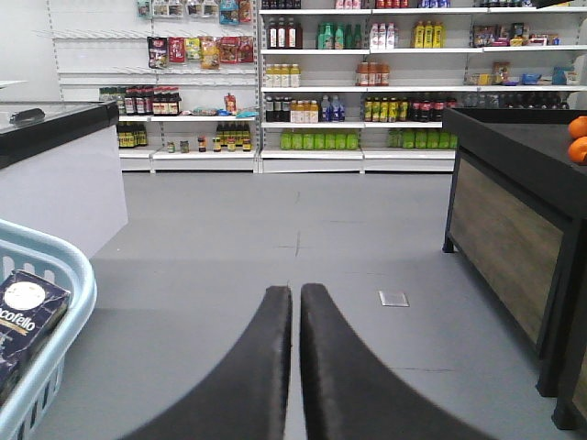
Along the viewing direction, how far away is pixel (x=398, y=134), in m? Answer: 4.05 meters
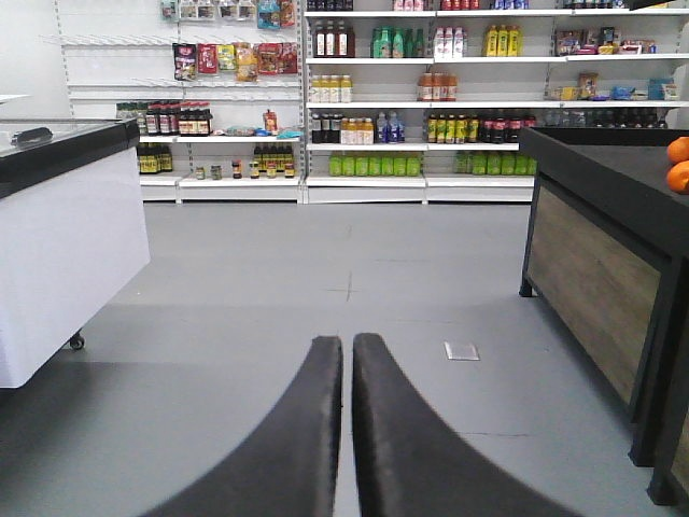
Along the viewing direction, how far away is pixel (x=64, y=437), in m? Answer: 1.54 meters
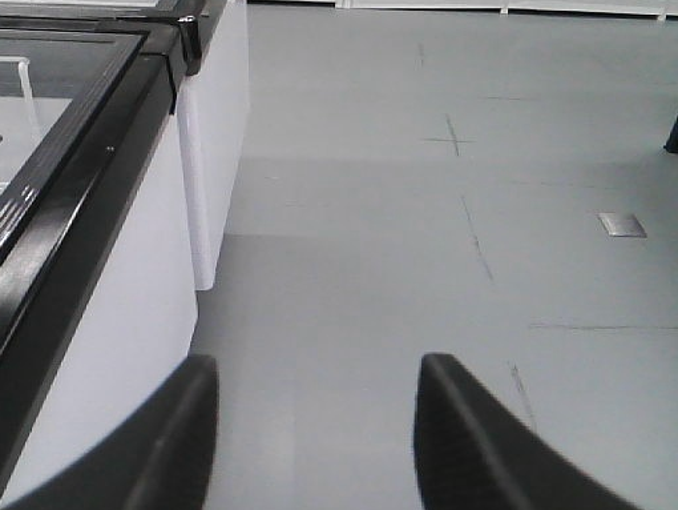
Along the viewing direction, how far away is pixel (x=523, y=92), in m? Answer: 2.80 meters
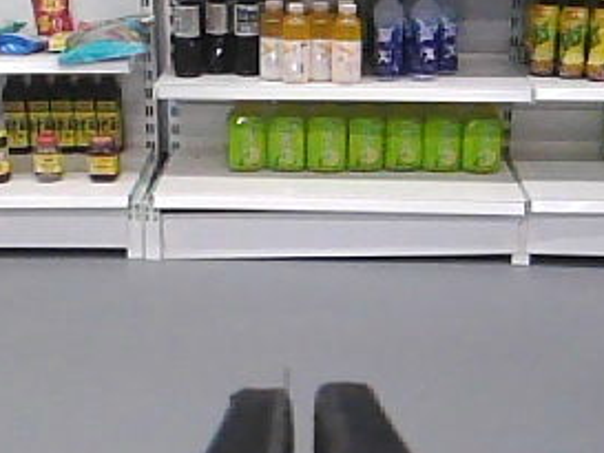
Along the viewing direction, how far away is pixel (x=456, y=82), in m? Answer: 2.45 meters
